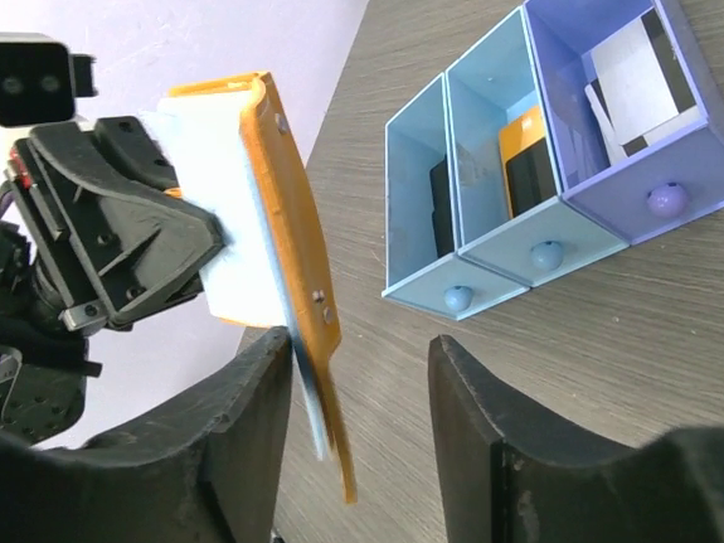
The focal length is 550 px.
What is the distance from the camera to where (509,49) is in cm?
39.6

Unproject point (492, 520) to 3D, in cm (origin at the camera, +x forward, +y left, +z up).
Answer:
(7.6, -1.9, -3.5)

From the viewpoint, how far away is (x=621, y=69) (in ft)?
1.148

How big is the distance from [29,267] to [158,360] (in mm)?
497

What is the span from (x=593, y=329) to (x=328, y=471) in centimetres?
28.6

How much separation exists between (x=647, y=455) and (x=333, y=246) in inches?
23.28

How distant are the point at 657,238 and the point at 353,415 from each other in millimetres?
299

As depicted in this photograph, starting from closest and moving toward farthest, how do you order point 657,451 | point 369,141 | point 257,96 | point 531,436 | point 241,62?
point 657,451, point 531,436, point 257,96, point 369,141, point 241,62

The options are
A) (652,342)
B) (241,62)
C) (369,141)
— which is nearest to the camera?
(652,342)

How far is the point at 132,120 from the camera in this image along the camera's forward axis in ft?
0.947

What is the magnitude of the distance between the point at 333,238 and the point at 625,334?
1.229ft

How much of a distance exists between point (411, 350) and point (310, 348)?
0.314m

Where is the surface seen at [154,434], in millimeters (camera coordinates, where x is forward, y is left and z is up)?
(78, 30, -23)

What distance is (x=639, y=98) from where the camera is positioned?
332 millimetres

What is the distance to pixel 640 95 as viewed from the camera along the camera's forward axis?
1.089 feet

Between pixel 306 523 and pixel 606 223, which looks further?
pixel 306 523

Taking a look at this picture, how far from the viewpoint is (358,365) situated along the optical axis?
0.517 metres

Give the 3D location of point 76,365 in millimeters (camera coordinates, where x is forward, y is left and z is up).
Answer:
(345, 181, -60)

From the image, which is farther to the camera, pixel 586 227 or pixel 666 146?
pixel 586 227

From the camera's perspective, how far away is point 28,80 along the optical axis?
0.901 feet

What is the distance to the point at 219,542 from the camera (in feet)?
0.264

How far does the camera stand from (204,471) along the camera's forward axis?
7.2cm

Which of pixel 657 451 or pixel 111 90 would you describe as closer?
pixel 657 451
